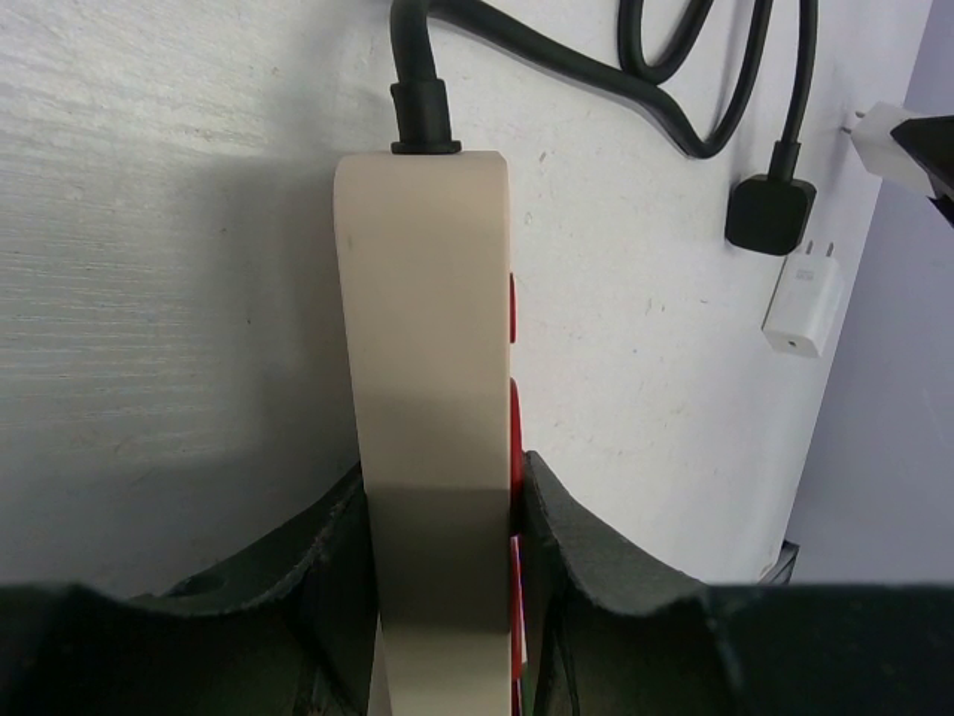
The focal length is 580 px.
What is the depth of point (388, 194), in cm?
8.8
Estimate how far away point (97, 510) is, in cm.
10.4
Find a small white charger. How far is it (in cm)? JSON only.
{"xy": [810, 290], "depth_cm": 37.0}
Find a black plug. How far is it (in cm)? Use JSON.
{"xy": [769, 208], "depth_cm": 27.7}
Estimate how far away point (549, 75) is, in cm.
16.7
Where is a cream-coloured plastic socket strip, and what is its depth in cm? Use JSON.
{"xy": [422, 223], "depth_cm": 8.9}
